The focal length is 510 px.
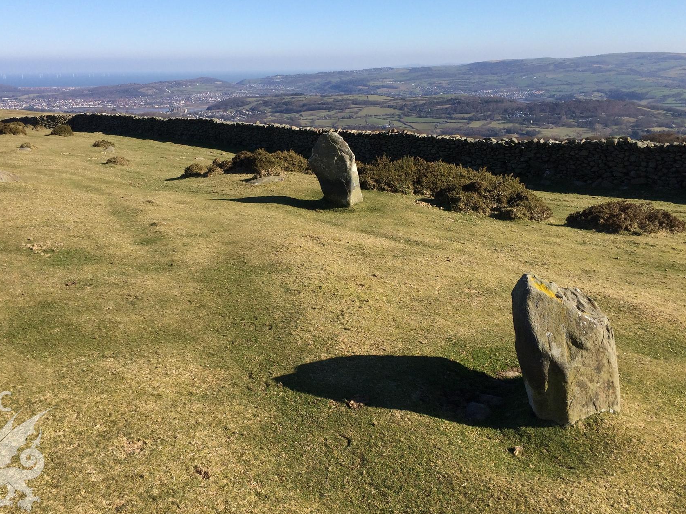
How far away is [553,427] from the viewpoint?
23.8ft

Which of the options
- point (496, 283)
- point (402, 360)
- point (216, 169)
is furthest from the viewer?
point (216, 169)

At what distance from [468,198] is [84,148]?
23811mm

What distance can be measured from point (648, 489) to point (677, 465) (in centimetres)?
72

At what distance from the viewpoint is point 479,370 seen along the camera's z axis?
8958 mm

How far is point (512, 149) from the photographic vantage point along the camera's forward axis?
2917 cm

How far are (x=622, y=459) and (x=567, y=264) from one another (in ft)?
27.9

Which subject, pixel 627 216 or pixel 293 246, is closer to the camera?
pixel 293 246

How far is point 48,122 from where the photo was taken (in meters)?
48.3

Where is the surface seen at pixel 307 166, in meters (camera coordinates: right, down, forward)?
(-1.78, -4.56, 25.48)

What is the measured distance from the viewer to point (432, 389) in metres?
8.24

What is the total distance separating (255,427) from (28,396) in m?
3.33

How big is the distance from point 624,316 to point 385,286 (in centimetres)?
519

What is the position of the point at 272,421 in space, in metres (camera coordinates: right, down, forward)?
(-1.01, 2.34, 7.24)

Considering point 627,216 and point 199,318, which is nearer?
point 199,318

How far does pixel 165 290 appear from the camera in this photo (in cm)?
1117

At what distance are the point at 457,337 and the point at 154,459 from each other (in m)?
5.97

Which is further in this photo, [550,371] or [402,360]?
[402,360]

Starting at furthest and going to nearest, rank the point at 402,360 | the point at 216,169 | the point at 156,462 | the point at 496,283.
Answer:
the point at 216,169 > the point at 496,283 > the point at 402,360 > the point at 156,462

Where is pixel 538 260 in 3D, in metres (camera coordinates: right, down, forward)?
(5.59, 0.09, 14.72)

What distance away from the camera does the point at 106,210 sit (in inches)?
651

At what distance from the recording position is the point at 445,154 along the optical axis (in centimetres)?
3113

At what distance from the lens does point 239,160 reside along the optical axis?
25114 mm
